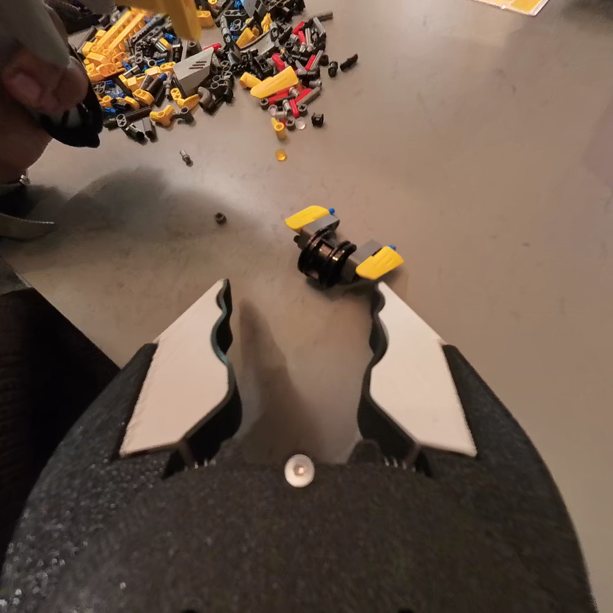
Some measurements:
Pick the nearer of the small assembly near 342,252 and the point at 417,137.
the small assembly near 342,252
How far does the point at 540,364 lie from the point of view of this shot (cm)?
13.6 cm
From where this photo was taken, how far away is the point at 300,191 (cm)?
18.6 cm
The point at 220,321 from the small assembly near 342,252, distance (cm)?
7.3 cm
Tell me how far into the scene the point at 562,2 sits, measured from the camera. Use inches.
8.0 in
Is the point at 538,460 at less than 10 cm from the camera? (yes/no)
yes
